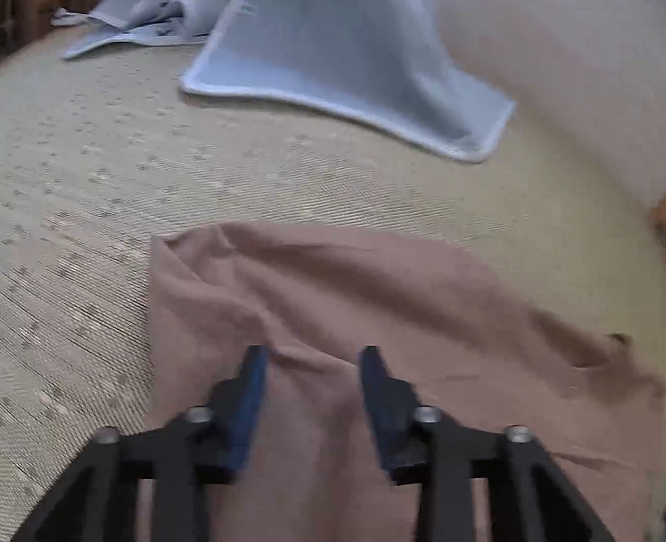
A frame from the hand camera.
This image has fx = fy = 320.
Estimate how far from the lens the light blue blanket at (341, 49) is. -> 29.4cm
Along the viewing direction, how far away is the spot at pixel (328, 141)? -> 25.4cm
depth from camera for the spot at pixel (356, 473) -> 12.1cm
